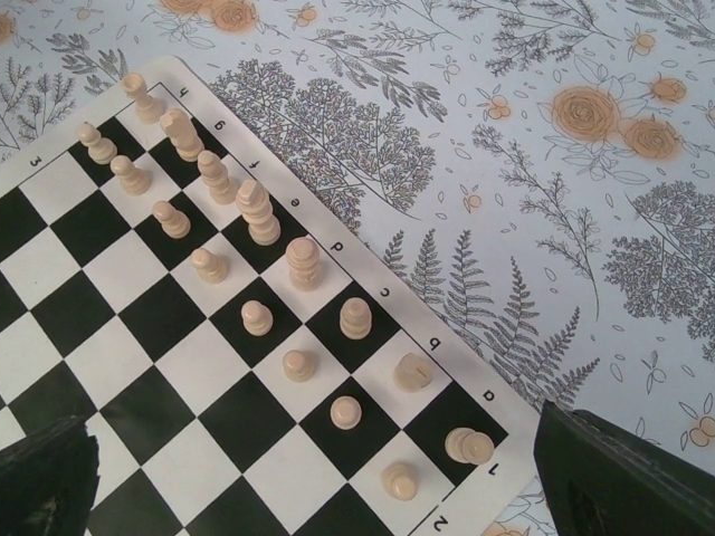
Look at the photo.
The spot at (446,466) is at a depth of 0.240 m.
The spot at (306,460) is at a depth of 0.238 m.
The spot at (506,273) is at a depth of 0.273 m.
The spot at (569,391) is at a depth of 0.254 m.
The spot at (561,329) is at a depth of 0.264 m.
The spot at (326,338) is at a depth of 0.257 m.
